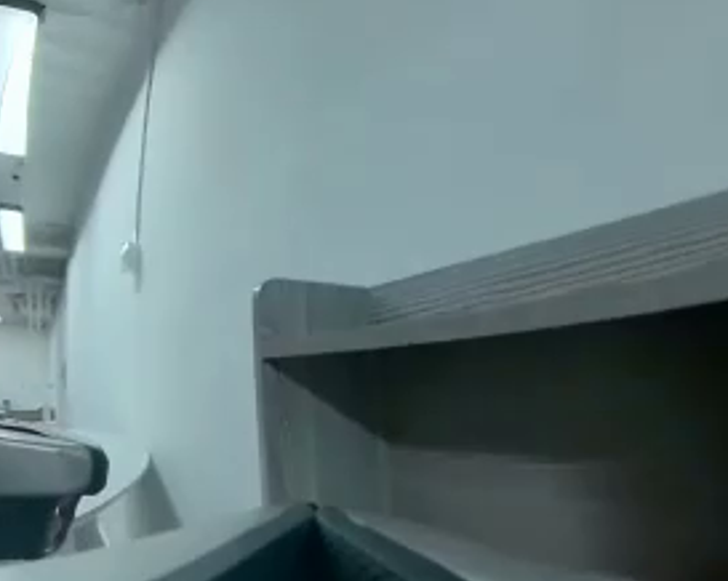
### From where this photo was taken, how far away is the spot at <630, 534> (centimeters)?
20.5 cm.

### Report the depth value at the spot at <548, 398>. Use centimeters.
26.0 cm.

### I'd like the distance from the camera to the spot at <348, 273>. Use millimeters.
429 mm.

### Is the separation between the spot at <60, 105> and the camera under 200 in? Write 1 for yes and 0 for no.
1

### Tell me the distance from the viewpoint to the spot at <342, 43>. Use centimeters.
45.9 cm.

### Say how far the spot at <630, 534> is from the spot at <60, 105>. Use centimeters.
289.0 cm.

